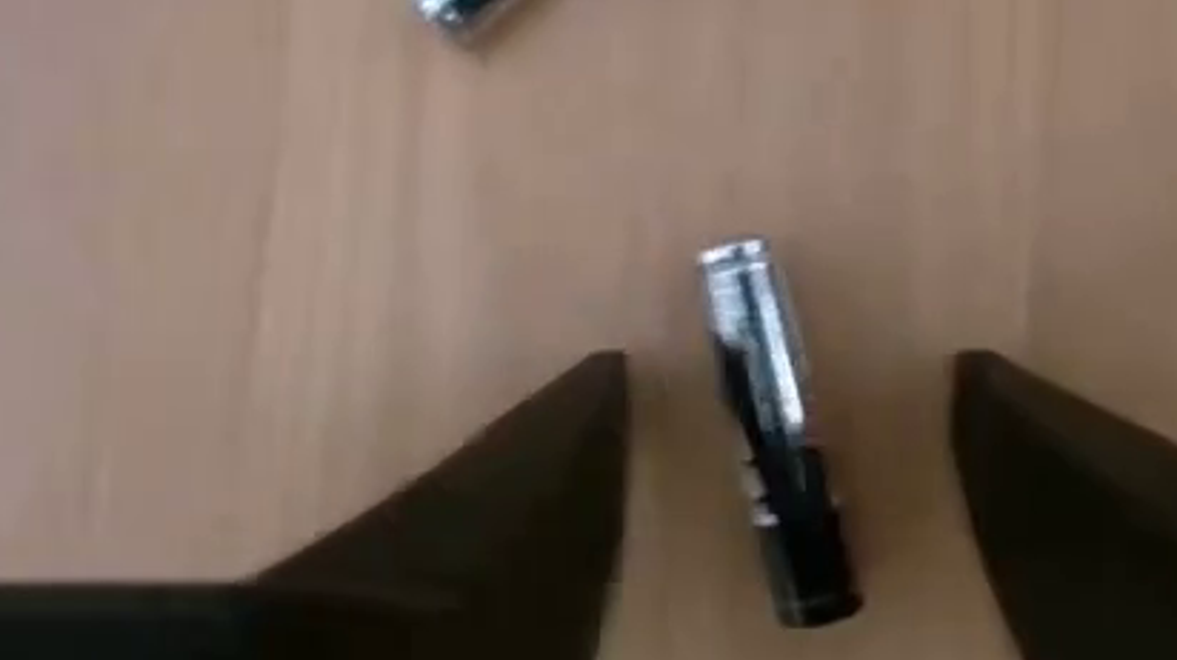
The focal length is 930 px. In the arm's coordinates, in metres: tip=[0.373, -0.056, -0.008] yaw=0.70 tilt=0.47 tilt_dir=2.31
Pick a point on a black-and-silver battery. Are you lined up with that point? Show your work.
Black-and-silver battery: pixel (755, 332)
Going straight down, the gripper lands at: (807, 399)
Error right in the picture ≈ -0.006 m
Error up in the picture ≈ 0.007 m
Picture right, in the arm's axes = (cos(yaw), sin(yaw)) = (cos(0.70), sin(0.70)) = (0.765, 0.644)
Picture up, in the arm's axes = (-sin(yaw), cos(yaw)) = (-0.644, 0.765)
Move = error right * picture right + error up * picture up = -0.006 * (0.765, 0.644) + 0.007 * (-0.644, 0.765) = (-0.009, 0.001) m
Target = tip + move = (0.373, -0.056) + (-0.009, 0.001) = (0.364, -0.055) m
Distance to move = sqrt((-0.009)^2 + 0.001^2) = 0.009 m
Lined up (within 0.02 m)? 0.009 < 0.02, so yes
